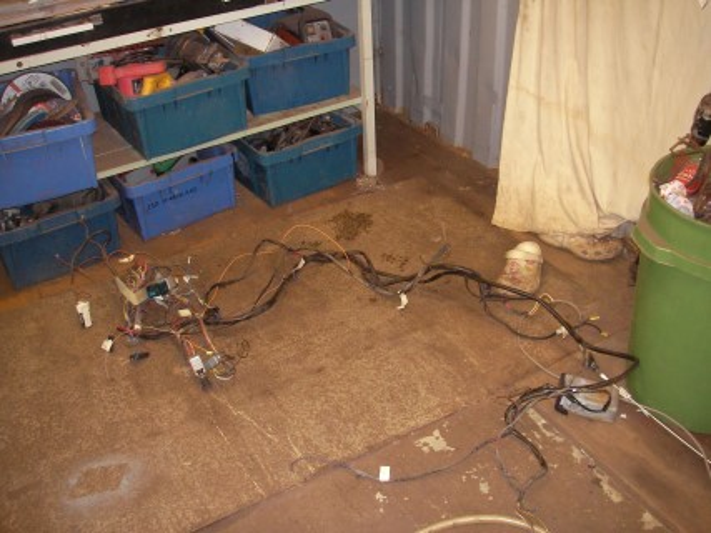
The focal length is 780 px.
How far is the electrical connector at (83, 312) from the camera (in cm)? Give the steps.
Opposite edges: (82, 300), (85, 328)
Physical size ≈ 8.8 cm
Apparent size = √((85 − 82)² + (328 − 300)²) = 28 px
Depth = focal length × physical size / apparent size = 780 × 8.8 / 28 = 245.1 cm
